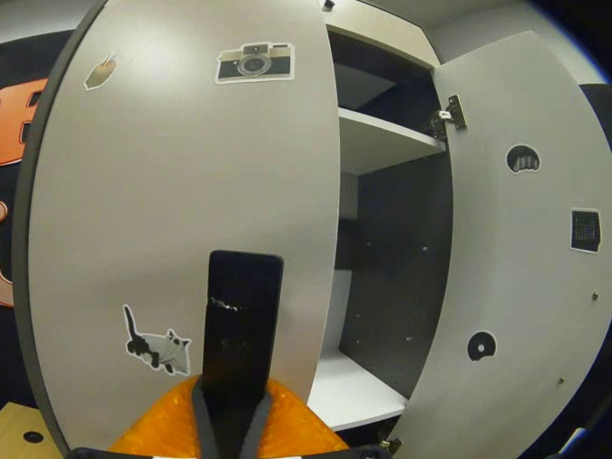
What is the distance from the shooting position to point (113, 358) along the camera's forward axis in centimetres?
16.6

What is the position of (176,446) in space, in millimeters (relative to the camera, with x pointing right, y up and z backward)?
(-34, -78, -59)

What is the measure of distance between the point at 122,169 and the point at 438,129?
43.0 centimetres

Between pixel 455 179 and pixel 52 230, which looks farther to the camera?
pixel 455 179

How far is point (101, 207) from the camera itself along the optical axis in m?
0.161

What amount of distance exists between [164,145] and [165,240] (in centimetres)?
6.7

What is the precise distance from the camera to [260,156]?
0.149 metres

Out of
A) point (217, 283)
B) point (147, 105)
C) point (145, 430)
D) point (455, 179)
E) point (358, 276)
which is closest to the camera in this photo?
point (145, 430)

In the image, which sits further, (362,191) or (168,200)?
(362,191)

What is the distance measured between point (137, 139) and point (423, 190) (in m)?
0.419

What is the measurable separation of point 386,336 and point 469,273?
0.744 feet

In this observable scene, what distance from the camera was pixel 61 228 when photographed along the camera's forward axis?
16.4 cm

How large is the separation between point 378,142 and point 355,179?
0.226 meters

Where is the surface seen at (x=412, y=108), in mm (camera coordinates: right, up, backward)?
(204, 239, -452)

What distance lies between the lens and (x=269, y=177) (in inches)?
5.86

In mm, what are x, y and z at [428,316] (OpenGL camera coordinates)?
(195, -141, -396)

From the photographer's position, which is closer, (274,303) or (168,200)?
(274,303)

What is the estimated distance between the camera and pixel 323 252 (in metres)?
0.149

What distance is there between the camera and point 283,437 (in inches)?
2.97

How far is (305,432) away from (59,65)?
0.390 meters

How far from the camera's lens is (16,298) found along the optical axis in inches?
6.08

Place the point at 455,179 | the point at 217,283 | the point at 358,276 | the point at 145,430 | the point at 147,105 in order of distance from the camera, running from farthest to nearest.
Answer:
the point at 358,276
the point at 455,179
the point at 147,105
the point at 217,283
the point at 145,430

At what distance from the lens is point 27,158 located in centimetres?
16.2
